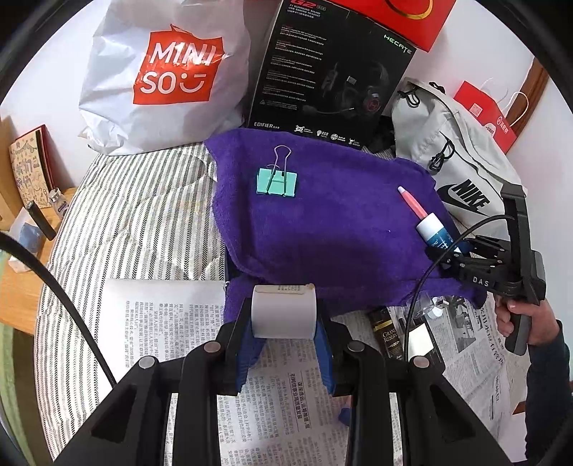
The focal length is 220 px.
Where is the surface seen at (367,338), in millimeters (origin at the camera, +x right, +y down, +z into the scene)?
(76, 80, 177)

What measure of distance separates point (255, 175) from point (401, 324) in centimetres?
22.4

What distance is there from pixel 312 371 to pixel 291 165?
23.0 cm

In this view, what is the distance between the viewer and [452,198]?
0.317 metres

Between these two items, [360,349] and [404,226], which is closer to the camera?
[360,349]

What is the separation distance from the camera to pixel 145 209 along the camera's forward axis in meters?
0.189

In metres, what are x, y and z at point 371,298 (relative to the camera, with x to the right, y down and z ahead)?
(0.072, 0.039, 0.164)

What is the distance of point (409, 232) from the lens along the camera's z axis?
10.47 inches

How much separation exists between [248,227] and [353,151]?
19.4 centimetres

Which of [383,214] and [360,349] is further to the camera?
[383,214]

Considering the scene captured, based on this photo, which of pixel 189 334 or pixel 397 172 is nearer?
pixel 189 334

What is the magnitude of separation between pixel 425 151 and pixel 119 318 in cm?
46.1

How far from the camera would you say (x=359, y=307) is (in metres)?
0.176

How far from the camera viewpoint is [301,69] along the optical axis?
0.221 metres

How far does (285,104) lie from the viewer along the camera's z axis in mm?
269

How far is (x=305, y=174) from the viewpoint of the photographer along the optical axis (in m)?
0.267

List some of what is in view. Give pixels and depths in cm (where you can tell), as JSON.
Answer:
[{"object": "black cable", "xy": [415, 295]}, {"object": "newspaper", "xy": [161, 323], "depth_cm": 13.8}, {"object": "green binder clip", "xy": [277, 182], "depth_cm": 22.6}, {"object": "white paper roll", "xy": [283, 312], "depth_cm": 10.0}]

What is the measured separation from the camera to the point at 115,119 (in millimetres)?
166
